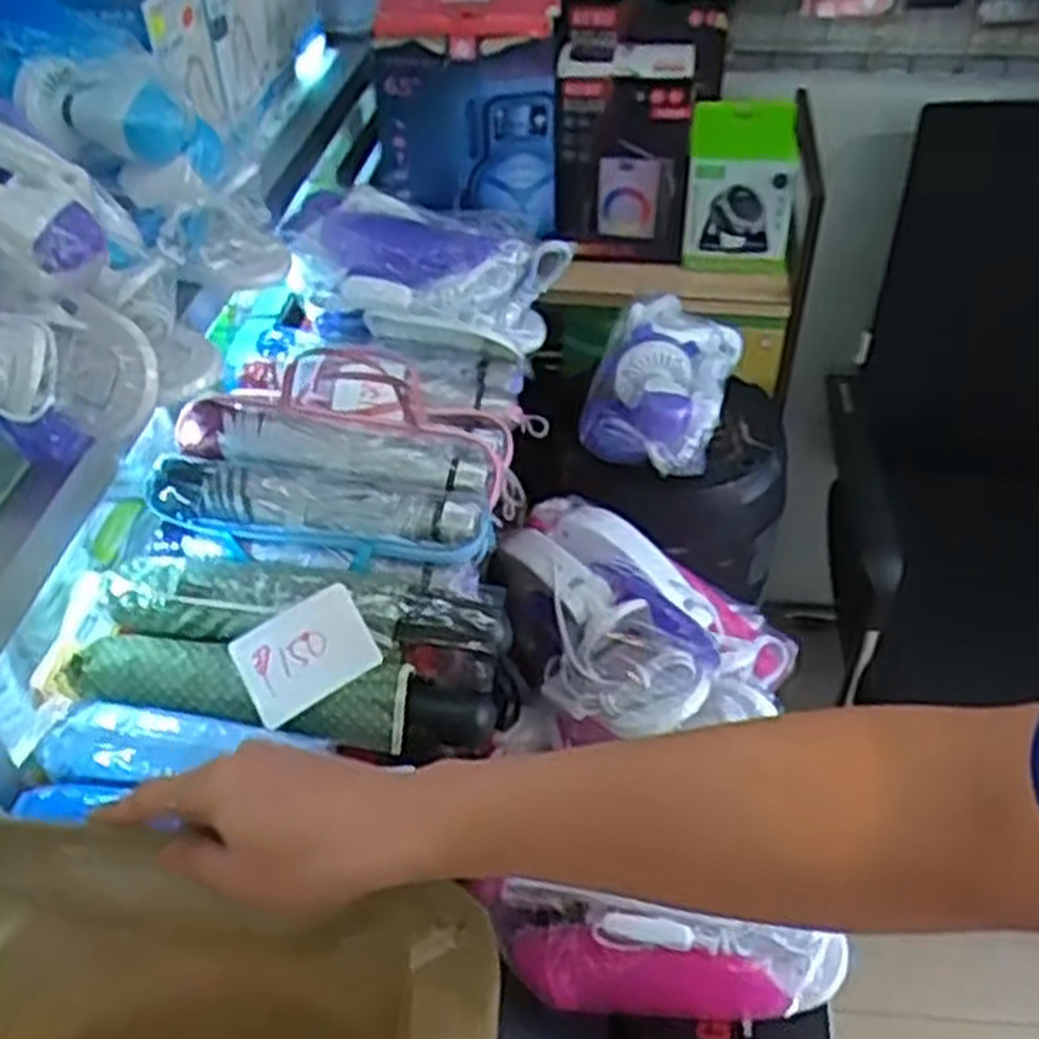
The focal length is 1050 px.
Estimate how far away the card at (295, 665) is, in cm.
69.1
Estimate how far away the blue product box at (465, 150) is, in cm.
115.7
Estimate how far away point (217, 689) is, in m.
0.68
